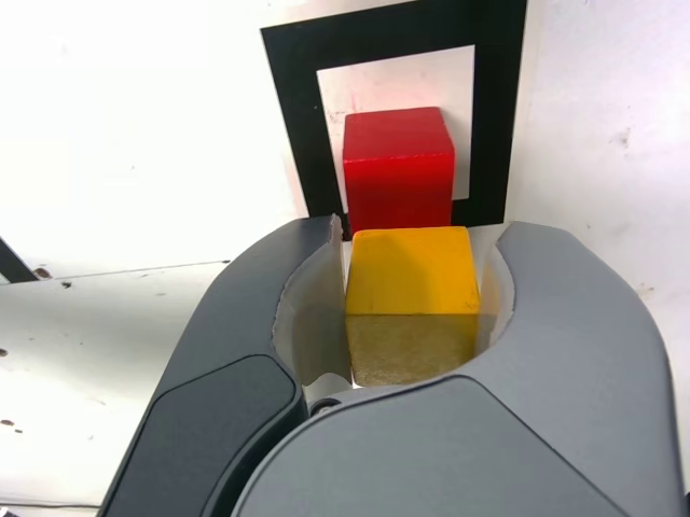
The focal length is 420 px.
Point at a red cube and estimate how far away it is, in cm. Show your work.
Pixel: (398, 162)
Edges: (343, 173), (454, 165)
Apparent size = sqrt((454 - 343)**2 + (173 - 165)**2) = 111 px
Actual size ~ 3.8 cm
Distance = focal length * actual size / apparent size = 420 * 3.8 / 111 = 14.4 cm
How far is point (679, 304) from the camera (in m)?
0.25
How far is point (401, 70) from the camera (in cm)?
16.5
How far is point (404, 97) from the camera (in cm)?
17.2
